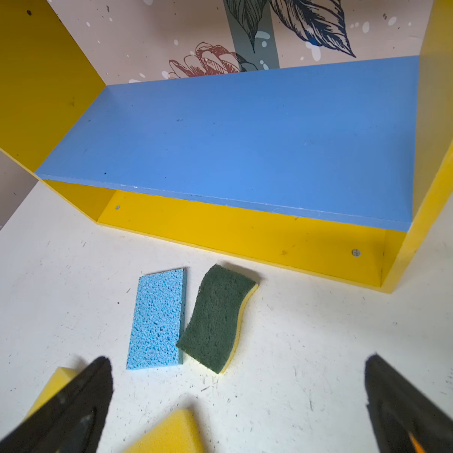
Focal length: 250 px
(1) How wide should I open the fingers to get around the dark-green scouring sponge seen at (210, 337) (cm)?
Solution: roughly 6.6 cm
(2) In terms of distance to the camera, which is greater: the blue sponge seen at (157, 326) or the yellow sponge seen at (173, 436)?
Solution: the blue sponge
(3) Can you tell how far the dark-green scouring sponge seen at (210, 337) is from the camera (cm)?
Solution: roughly 30.9 cm
